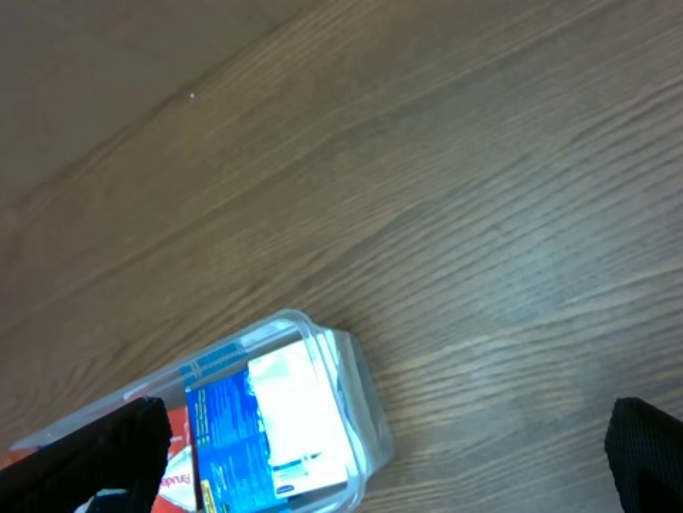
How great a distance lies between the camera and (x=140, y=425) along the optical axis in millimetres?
90

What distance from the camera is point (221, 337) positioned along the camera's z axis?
1.529ft

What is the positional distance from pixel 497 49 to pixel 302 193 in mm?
217

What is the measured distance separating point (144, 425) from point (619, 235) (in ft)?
1.10

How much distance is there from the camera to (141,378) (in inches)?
19.30

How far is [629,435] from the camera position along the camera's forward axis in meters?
0.08

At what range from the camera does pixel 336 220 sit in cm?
42.9

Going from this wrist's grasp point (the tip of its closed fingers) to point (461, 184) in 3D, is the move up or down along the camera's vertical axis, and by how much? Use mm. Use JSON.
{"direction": "up", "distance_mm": 95}

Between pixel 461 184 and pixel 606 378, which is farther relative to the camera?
pixel 461 184

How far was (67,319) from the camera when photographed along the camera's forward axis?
0.57 meters

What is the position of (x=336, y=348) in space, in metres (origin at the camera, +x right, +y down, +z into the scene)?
(-0.003, 0.072, 0.364)

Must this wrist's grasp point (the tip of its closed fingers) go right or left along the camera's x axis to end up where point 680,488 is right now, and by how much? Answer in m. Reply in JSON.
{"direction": "right", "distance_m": 0.045}

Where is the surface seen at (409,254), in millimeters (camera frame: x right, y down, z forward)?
(58, -2, 391)

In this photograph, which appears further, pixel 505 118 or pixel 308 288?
pixel 308 288

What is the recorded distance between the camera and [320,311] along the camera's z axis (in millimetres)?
420

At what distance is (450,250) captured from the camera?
0.38 meters

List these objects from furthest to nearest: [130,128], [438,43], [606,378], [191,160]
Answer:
1. [130,128]
2. [191,160]
3. [438,43]
4. [606,378]

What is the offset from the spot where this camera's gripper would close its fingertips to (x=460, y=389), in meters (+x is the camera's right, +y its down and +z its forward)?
(0.085, 0.069, 0.259)

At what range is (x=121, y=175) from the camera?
1.874 feet

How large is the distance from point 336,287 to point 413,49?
23.0 centimetres

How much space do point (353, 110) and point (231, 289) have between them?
0.697 feet

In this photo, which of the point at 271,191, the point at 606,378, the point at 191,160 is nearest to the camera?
the point at 606,378

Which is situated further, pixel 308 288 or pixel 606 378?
pixel 308 288

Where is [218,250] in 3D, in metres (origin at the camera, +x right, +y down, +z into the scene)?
(-0.125, -0.007, 0.485)

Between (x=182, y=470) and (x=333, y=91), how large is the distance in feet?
1.23

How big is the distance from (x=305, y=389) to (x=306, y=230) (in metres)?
0.15

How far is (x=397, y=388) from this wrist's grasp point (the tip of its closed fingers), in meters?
0.29
